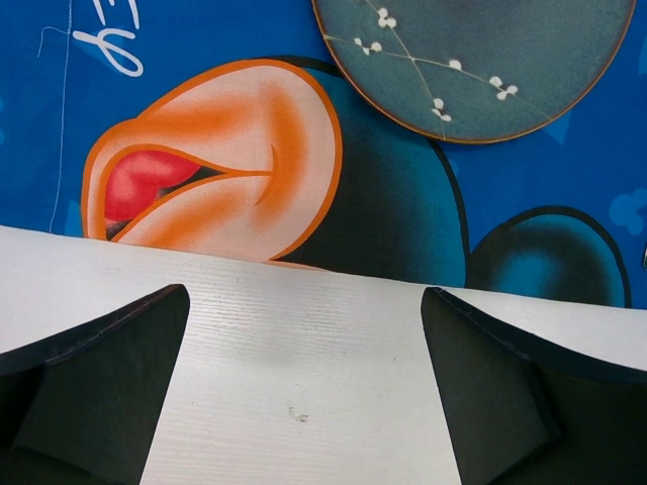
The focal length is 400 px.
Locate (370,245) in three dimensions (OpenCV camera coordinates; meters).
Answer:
(0.037, -0.003, 0.286)

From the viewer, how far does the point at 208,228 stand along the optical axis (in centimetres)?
27.7

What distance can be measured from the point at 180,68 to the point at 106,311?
0.178m

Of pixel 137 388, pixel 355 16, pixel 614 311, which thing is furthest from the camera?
pixel 614 311

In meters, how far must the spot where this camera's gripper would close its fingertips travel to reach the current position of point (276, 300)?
0.145

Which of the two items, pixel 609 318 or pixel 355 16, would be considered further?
pixel 609 318

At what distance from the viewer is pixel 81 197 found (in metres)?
0.267

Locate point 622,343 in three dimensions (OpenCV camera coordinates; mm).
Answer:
(246, 76, 317)

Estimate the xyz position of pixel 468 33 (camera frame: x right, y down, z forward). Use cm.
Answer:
(10.2, -14.7, 26.7)

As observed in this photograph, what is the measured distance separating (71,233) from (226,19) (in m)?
0.180

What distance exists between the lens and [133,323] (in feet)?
0.348

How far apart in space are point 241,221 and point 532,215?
214 millimetres

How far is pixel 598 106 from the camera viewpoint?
28.4 cm

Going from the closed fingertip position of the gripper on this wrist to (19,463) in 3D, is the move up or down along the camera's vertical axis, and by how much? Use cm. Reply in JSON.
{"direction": "down", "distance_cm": 2.1}

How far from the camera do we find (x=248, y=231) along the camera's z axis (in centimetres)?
27.9

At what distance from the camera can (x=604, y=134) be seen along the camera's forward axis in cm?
28.7

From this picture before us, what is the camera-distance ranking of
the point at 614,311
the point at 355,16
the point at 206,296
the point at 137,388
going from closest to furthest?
the point at 137,388 → the point at 355,16 → the point at 206,296 → the point at 614,311

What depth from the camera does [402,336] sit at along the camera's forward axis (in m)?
0.302

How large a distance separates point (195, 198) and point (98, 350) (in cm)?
19.6

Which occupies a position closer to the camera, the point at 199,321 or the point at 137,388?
the point at 137,388

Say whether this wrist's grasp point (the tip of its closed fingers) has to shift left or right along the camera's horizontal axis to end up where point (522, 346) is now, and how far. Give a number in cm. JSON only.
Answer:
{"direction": "right", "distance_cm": 5.0}

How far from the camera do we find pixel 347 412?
30.7 cm

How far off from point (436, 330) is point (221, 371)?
0.682ft

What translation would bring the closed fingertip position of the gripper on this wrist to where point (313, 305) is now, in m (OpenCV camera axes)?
(0.001, 0.025, 0.144)

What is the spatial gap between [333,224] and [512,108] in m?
0.144

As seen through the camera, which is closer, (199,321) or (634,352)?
(199,321)

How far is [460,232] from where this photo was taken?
0.290 m
